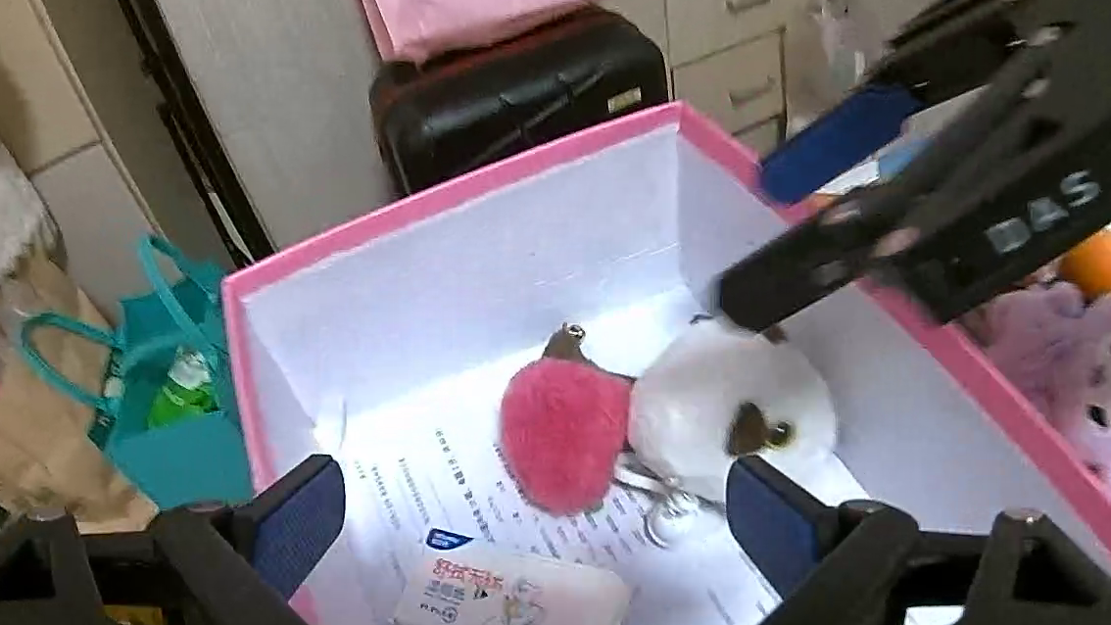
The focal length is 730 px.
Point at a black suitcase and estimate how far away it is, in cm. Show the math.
Location: (446, 118)
Edge pixels: (377, 137), (649, 40)
Size in pixels = √((649 - 377)² + (137 - 40)²) = 289 px
Physical size ≈ 35.6 cm
Distance = focal length × physical size / size in pixels = 730 × 35.6 / 289 = 89.9 cm
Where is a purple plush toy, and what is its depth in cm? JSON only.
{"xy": [1098, 369], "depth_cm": 24.6}
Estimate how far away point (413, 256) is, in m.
0.297
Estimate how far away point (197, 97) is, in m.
0.874
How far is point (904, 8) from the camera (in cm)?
103.2
